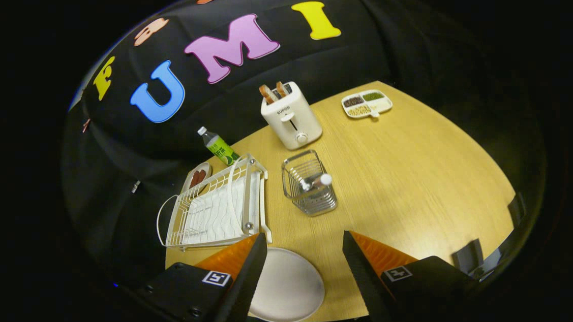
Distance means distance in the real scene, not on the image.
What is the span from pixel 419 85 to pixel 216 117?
3.384ft

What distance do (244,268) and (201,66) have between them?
803 mm

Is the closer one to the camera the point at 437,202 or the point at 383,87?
the point at 437,202

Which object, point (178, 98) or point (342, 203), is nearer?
point (342, 203)

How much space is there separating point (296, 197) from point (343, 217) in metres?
0.102

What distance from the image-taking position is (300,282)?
21.0cm

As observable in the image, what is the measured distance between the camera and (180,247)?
1.487 feet

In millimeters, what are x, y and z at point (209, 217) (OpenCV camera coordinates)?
(-256, 206, 474)

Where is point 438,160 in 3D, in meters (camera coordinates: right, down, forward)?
(0.298, -0.006, 0.227)

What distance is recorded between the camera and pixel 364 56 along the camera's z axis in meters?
0.588

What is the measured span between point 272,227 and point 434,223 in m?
0.323

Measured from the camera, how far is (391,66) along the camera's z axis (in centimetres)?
62.4

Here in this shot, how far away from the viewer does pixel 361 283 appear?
0.067 meters

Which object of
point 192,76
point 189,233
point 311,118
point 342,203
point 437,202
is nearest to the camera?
point 437,202

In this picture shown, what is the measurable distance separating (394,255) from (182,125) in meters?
0.934

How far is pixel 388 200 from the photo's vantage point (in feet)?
0.804

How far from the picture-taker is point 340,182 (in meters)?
0.333

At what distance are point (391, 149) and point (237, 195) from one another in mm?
432

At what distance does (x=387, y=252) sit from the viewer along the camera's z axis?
0.081 metres

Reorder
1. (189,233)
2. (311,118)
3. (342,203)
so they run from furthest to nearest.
(189,233)
(311,118)
(342,203)

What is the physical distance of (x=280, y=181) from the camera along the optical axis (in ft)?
1.424

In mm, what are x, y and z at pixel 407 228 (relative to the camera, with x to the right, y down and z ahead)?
(189, 122, 190)

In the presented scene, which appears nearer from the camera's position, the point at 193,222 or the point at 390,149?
the point at 390,149
